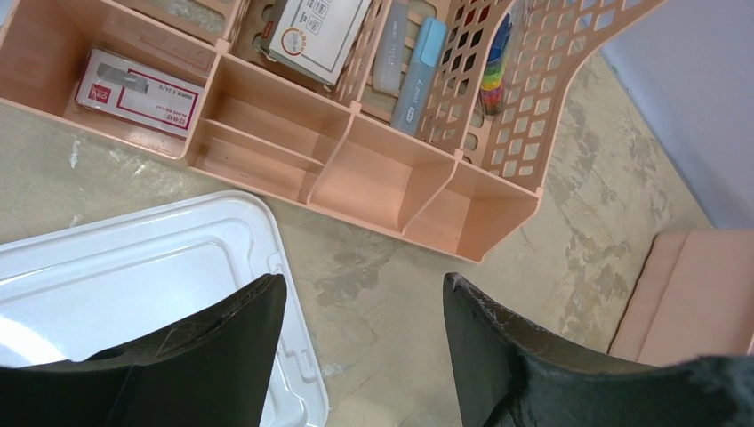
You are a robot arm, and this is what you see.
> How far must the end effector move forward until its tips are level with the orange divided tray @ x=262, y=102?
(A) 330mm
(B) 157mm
B
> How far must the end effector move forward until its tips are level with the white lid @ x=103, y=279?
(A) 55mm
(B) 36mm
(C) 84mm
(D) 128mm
A
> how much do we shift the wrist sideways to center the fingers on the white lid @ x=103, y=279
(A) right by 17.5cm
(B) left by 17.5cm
B
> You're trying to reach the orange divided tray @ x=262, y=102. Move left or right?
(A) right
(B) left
B
